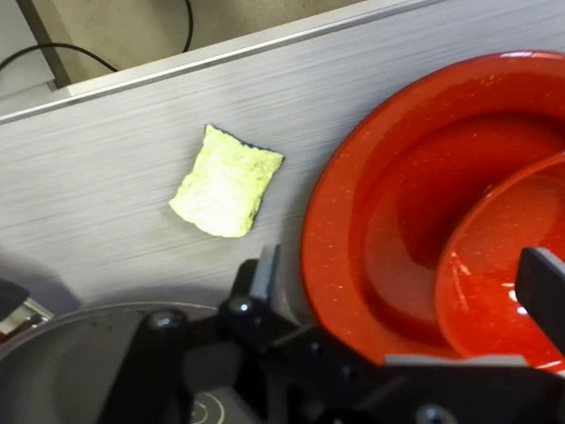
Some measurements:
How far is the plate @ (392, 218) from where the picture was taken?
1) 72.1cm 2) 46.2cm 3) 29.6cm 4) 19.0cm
3

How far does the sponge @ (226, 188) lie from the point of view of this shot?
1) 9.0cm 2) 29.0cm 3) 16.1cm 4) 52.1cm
2

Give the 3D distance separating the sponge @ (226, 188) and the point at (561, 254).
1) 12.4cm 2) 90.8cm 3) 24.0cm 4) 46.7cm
3

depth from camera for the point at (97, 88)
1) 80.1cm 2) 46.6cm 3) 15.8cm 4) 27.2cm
4

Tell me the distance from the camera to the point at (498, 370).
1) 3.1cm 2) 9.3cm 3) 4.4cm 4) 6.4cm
2

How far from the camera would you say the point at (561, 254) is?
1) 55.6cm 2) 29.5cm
2

